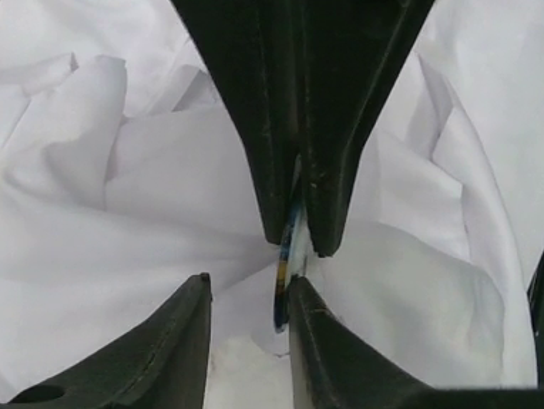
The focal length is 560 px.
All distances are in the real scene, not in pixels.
Q: The point at x=81, y=16 to the point at x=499, y=134, how far? Round it. Spell it out.
A: Thirty centimetres
Q: distance from camera to the point at x=499, y=134? Round it. Spell it out.
A: Thirty-nine centimetres
Q: How far off is the point at x=462, y=30 from whoever took this picture? Round it. Spell it out.
A: Forty-one centimetres
Q: what is distance between the point at x=386, y=158 and the point at x=536, y=339
Round it. Spell it out.
A: Sixteen centimetres
Q: Please report the distance between the lens and the point at x=81, y=16. Round it. Spell it out.
A: Thirty-seven centimetres
Q: Tell me how far into the scene the point at x=386, y=158 sits, measured from the camera. Round it. Spell it out.
A: Thirty-six centimetres
Q: Along the viewing direction, how far away is the point at x=442, y=247? Round it. Spell it out.
A: Thirty-six centimetres
Q: What's the depth to the point at x=536, y=339? Round it. Spell it out.
A: Thirty-seven centimetres
